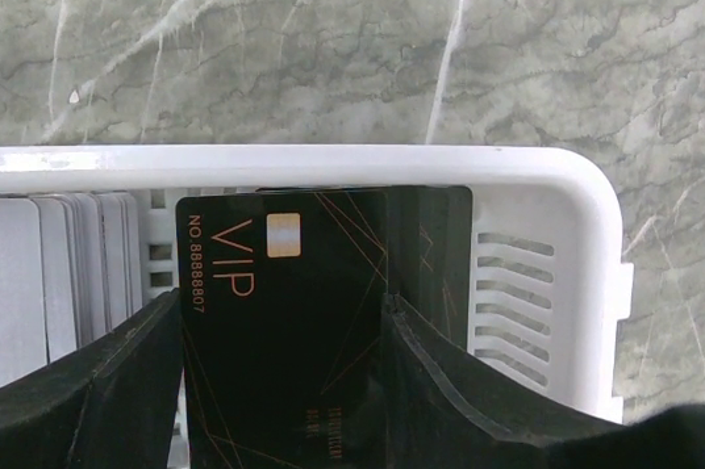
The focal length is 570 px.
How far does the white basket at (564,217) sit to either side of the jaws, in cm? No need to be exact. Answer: For the white basket at (564,217): 7cm right.
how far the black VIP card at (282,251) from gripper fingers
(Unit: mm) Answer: About 15mm from the black VIP card at (282,251).
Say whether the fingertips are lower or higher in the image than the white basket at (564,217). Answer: The fingertips are lower in the image.
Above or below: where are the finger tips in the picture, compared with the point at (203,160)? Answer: The finger tips appear below the point at (203,160) in the picture.
